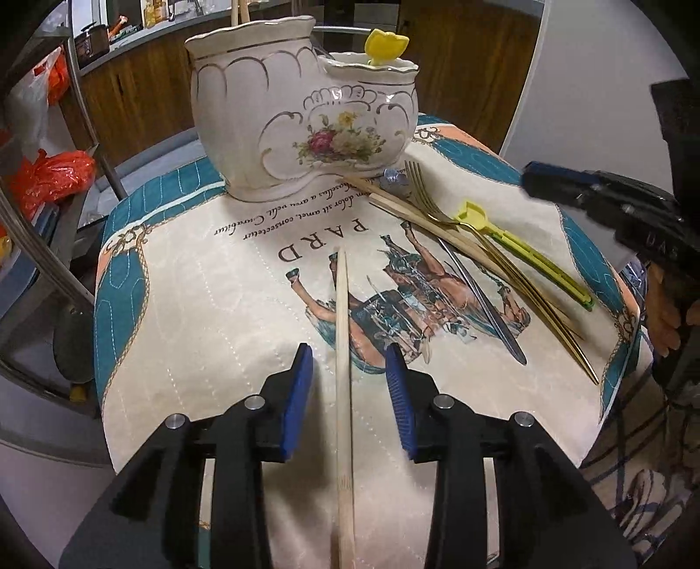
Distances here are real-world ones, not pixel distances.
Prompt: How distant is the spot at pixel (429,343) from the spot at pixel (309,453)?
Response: 0.080 m

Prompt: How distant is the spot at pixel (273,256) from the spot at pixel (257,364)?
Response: 0.068 m

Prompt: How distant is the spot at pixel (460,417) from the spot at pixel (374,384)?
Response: 0.056 m

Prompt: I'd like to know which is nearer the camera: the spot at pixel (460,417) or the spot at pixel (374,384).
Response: the spot at pixel (460,417)

